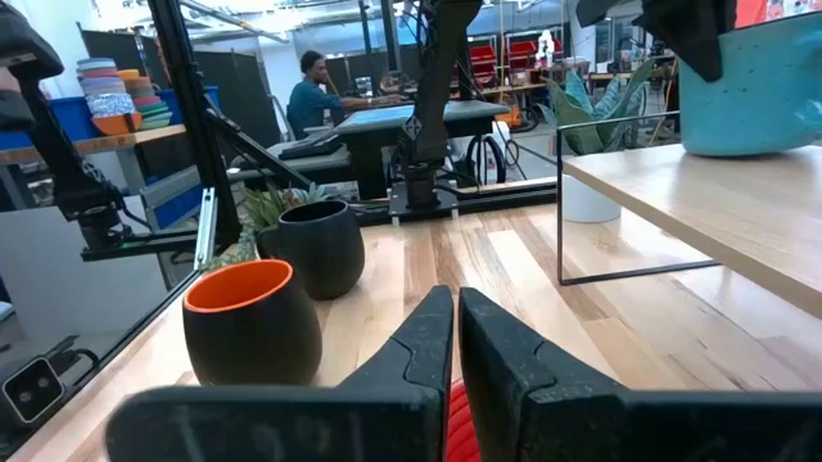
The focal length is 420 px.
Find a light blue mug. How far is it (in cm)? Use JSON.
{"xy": [752, 113], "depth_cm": 33.2}
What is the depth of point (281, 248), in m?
0.491
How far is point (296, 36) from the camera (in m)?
4.437
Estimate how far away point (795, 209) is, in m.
0.246
